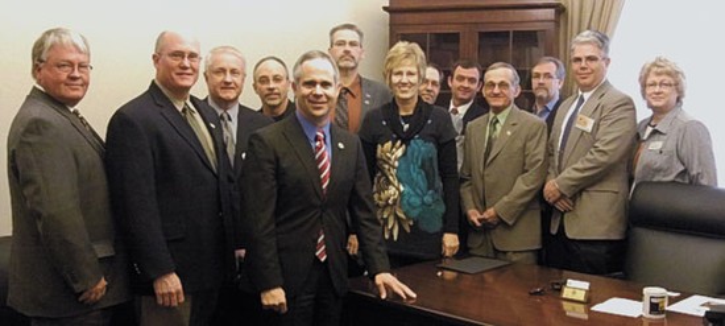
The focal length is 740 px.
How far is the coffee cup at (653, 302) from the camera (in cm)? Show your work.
Edges: (655, 286), (655, 318)
True size ≈ 9.9 cm
Apparent size = 318 - 286 = 32 px
Distance = focal length · true size / apparent size = 740 · 9.9 / 32 = 228.9 cm
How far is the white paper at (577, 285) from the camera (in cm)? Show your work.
Edges: (566, 282), (590, 286)
True size ≈ 8.5 cm
Apparent size = √((590 - 566)² + (286 - 282)²) = 24 px
Distance = focal length · true size / apparent size = 740 · 8.5 / 24 = 262.1 cm
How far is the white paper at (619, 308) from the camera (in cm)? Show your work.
Edges: (592, 306), (642, 314)
True size ≈ 16.8 cm
Apparent size = √((642 - 592)² + (314 - 306)²) = 51 px
Distance = focal length · true size / apparent size = 740 · 16.8 / 51 = 243.8 cm
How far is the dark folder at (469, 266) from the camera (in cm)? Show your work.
Edges: (437, 265), (508, 265)
True size ≈ 29.4 cm
Apparent size = 508 - 437 = 71 px
Distance = focal length · true size / apparent size = 740 · 29.4 / 71 = 306.4 cm
